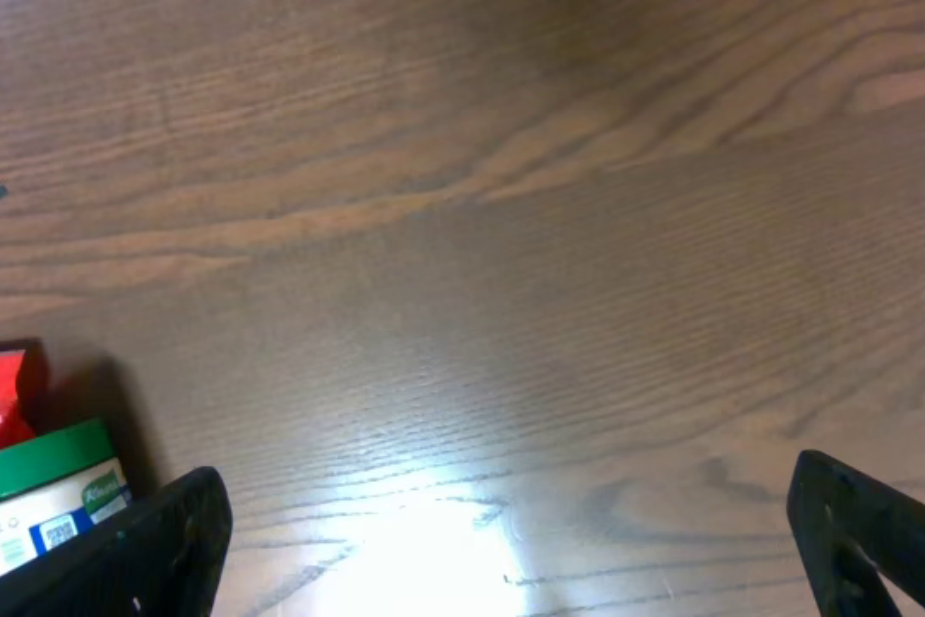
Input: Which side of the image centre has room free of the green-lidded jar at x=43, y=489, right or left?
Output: Right.
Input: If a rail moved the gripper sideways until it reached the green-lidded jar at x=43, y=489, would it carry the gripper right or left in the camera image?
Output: Left.
